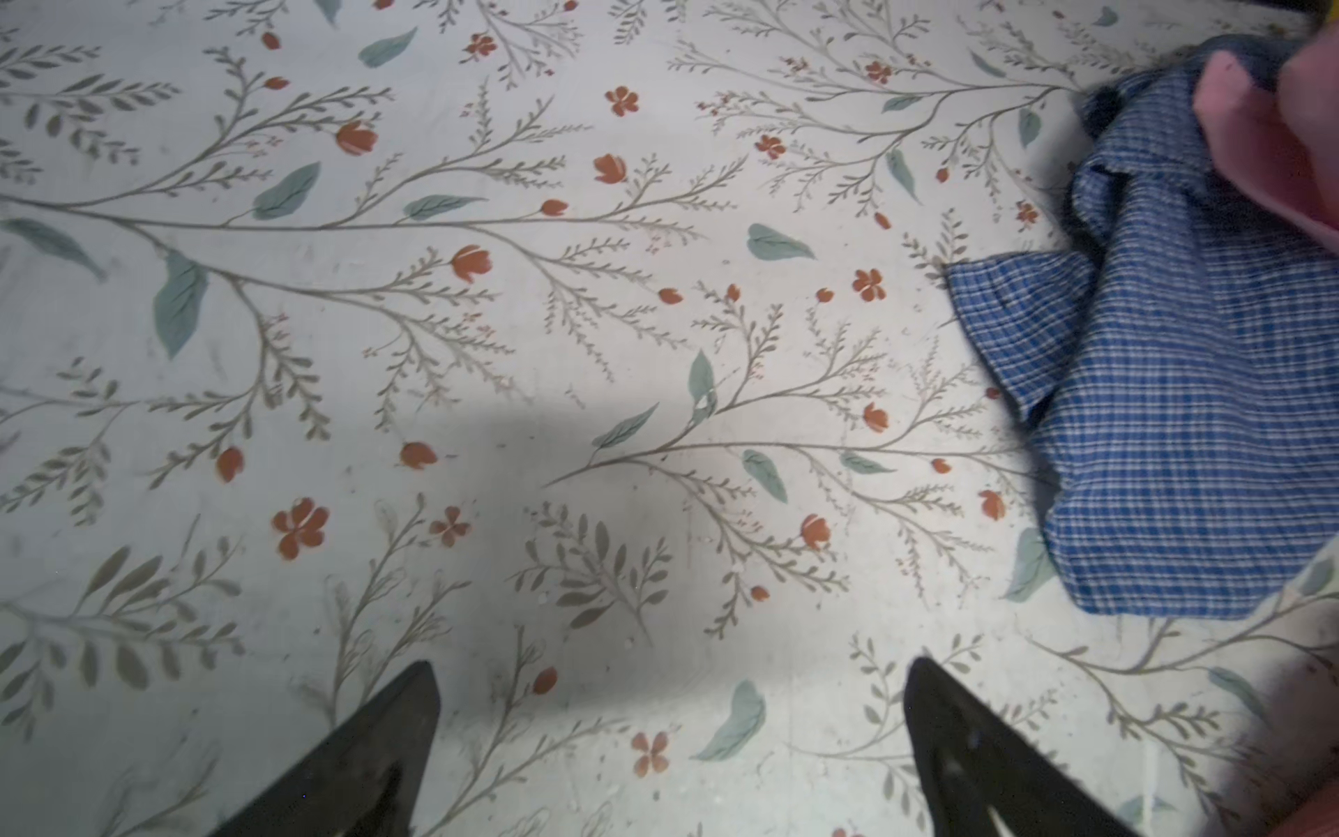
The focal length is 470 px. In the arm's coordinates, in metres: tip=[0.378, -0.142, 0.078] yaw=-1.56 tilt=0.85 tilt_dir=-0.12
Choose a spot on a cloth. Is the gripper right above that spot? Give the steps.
Cloth: at (1160, 341)
Spot straight below the gripper: (638, 660)
Error right in the picture ~ 0.213 m
Error up in the picture ~ 0.109 m
Picture right, in the arm's axes = (cos(yaw), sin(yaw)) = (cos(-1.56), sin(-1.56)) = (0.011, -1.000)
Picture up, in the arm's axes = (-sin(yaw), cos(yaw)) = (1.000, 0.011)
Move = error right * picture right + error up * picture up = 0.213 * (0.011, -1.000) + 0.109 * (1.000, 0.011) = (0.111, -0.212) m
Goal = tip + move = (0.378, -0.142) + (0.111, -0.212) = (0.489, -0.354) m
Distance to move = sqrt(0.111**2 + (-0.212)**2) = 0.239 m
Lined up (within 0.02 m)? 0.239 >= 0.02, so no
